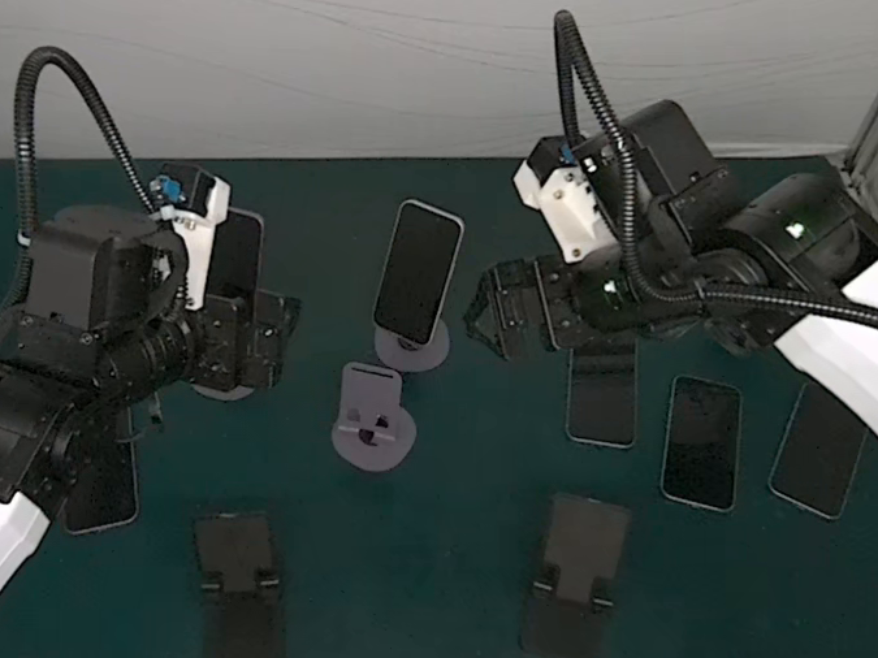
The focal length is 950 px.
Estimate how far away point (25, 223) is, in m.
0.517
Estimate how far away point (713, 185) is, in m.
0.542
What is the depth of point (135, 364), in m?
0.567
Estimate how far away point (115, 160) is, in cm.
59.8
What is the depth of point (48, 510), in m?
0.491
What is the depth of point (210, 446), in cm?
98.0
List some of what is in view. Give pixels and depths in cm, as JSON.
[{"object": "back right tilted phone", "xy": [699, 463], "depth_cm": 95.6}]
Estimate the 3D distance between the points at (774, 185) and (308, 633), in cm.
58.3
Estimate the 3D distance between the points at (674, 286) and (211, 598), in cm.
52.9
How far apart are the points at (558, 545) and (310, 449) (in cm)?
28.1
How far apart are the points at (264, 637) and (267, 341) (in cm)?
35.5
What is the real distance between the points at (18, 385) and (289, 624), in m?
0.469
